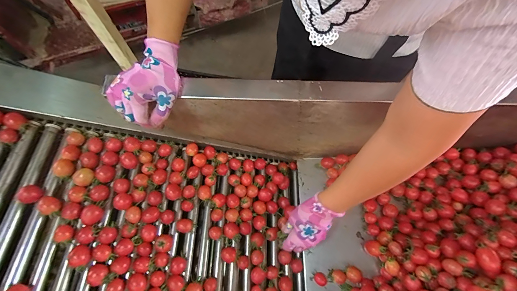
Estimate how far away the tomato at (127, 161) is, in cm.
46.6
